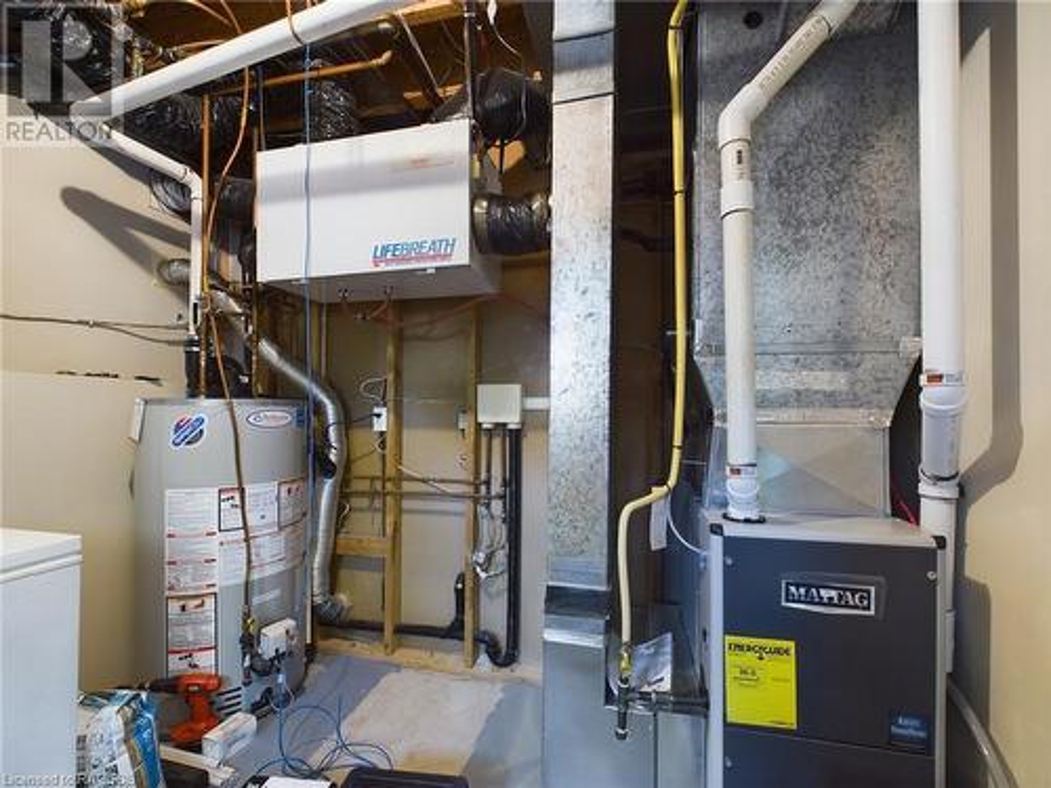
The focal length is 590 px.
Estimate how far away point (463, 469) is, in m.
2.374
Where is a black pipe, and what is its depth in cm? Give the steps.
Position in the image: (511, 576)
Edges: (461, 639), (520, 429)
Size in the image = sqrt((520 - 461)**2 + (639 - 429)**2) = 218 px
Physical size ~ 84.2 cm
Distance = focal length * physical size / size in the image = 590 * 84.2 / 218 = 227.9 cm
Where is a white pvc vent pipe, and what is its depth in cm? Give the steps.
Position in the image: (194, 206)
Edges: (114, 129), (196, 333)
Size in the image = sqrt((196 - 114)**2 + (333 - 129)**2) = 220 px
Physical size ~ 75.6 cm
Distance = focal length * physical size / size in the image = 590 * 75.6 / 220 = 202.7 cm
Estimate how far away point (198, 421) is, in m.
1.897
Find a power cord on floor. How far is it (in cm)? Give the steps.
Position in the image: (335, 742)
Edges: (272, 709), (392, 768)
Size in the image = sqrt((392 - 272)**2 + (768 - 709)**2) = 134 px
Physical size ~ 40.8 cm
Distance = focal length * physical size / size in the image = 590 * 40.8 / 134 = 179.6 cm
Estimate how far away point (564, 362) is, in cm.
141.2
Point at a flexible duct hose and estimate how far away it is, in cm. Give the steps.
Position in the image: (328, 478)
Edges: (223, 293), (345, 616)
Size in the image = sqrt((345 - 223)**2 + (616 - 293)**2) = 345 px
Physical size ~ 137.9 cm
Distance = focal length * physical size / size in the image = 590 * 137.9 / 345 = 235.8 cm
